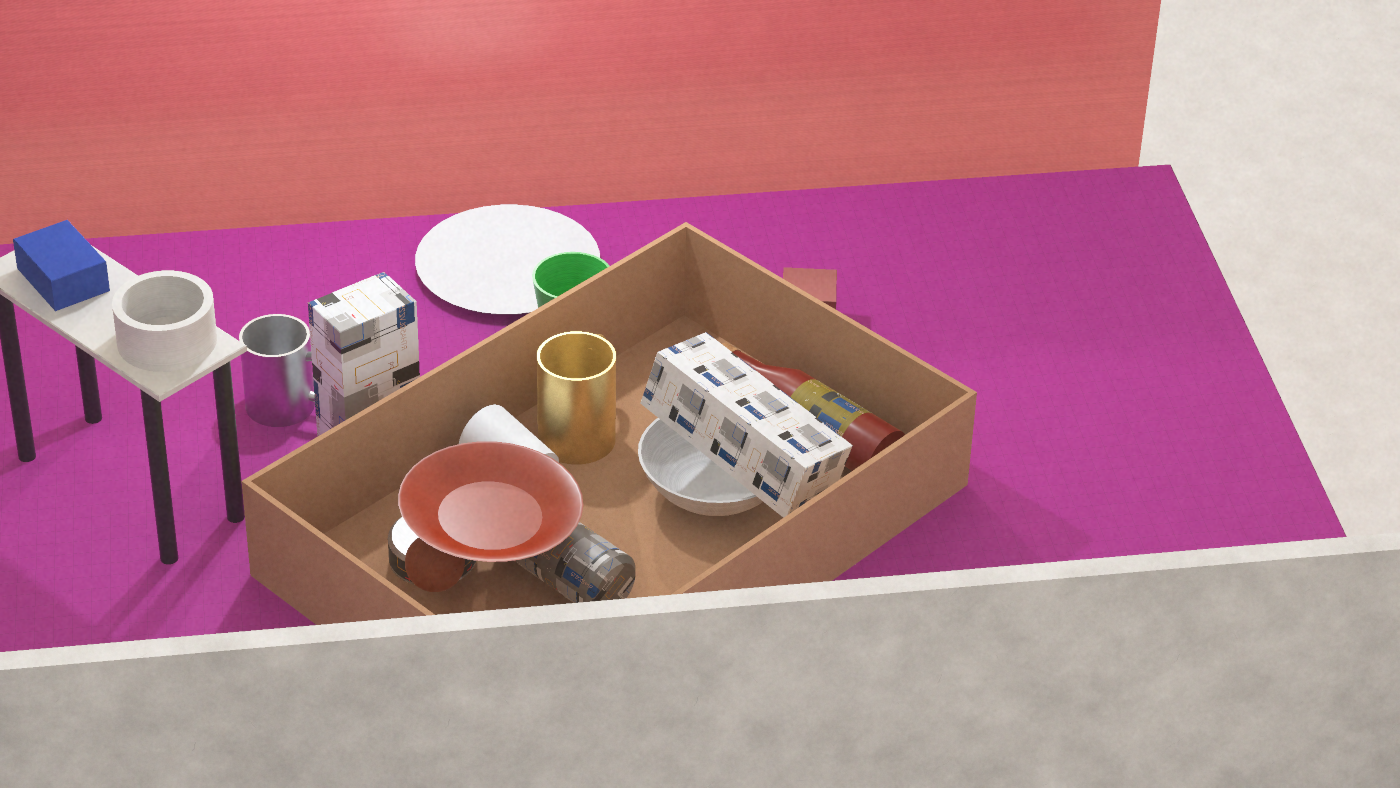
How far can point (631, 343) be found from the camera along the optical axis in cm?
322.8

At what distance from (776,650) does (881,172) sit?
50.96 inches

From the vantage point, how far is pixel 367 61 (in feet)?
11.29

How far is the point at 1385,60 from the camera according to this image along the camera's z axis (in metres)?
5.44

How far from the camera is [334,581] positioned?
282.6cm

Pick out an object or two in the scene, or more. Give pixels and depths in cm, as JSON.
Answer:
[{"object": "mug", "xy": [277, 370], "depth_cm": 307.3}, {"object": "ball", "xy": [432, 567], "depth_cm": 285.3}]

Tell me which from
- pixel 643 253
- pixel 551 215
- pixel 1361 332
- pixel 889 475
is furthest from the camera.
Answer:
pixel 1361 332

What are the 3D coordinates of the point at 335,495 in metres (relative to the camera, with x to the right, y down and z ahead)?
(-0.356, 0.099, 2.974)

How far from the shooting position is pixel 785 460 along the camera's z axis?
9.552 ft

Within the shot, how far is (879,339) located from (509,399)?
38.4 centimetres

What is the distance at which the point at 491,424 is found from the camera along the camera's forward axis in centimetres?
302.4

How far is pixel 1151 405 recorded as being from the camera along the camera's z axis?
3.18 metres

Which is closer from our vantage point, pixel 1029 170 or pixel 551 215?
pixel 551 215

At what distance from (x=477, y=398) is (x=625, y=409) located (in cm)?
16.7

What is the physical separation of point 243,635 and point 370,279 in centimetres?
71.7

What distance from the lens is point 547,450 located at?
3.01 meters

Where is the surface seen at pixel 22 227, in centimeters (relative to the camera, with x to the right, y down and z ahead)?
(-78.1, -19.2, 351.1)

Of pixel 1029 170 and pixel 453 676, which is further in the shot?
pixel 1029 170
